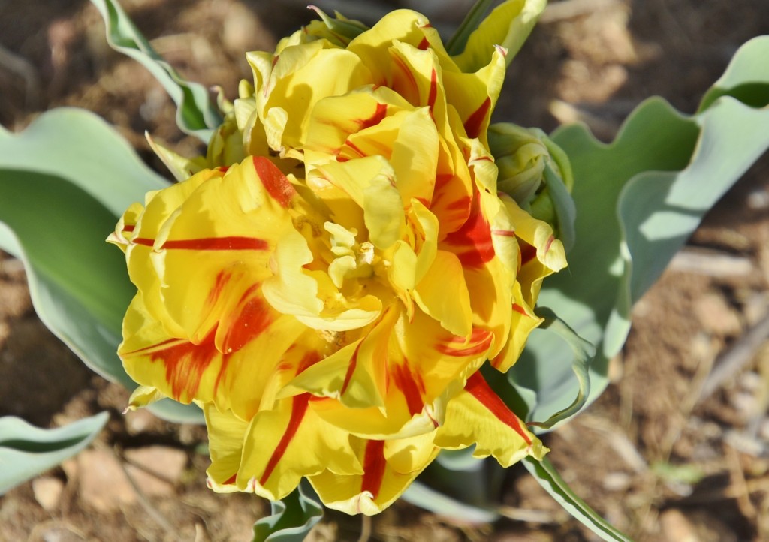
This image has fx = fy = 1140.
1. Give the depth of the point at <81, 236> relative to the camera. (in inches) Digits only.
11.8
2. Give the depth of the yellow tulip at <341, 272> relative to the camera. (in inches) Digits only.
9.4
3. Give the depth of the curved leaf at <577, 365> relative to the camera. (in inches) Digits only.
9.6
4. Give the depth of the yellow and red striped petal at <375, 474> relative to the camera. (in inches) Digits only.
9.7
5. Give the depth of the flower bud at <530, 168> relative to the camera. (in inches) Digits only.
9.5
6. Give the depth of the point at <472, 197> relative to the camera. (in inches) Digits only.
9.2
